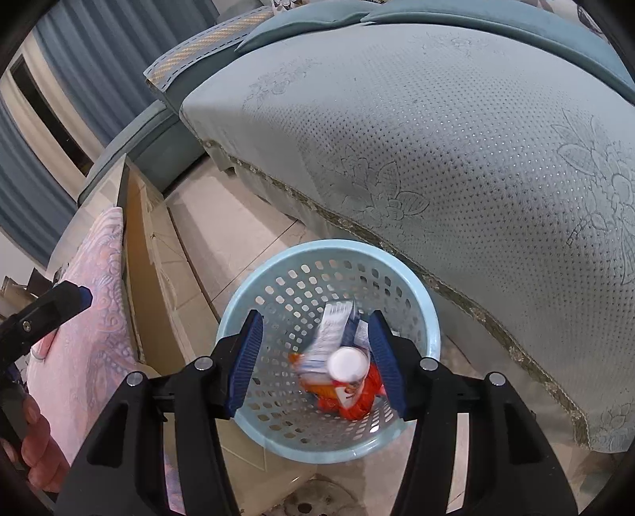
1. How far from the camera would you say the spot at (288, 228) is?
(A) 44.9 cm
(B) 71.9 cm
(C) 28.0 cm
(B)
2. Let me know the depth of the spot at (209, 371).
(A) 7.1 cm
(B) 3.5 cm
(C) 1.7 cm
(A)
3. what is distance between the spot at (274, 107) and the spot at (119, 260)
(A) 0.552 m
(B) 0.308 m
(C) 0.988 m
(B)
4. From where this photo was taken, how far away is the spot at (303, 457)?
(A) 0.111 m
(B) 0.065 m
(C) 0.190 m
(C)
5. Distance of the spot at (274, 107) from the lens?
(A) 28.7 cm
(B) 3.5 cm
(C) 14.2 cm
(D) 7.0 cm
(A)
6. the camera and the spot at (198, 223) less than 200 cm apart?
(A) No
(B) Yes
(B)
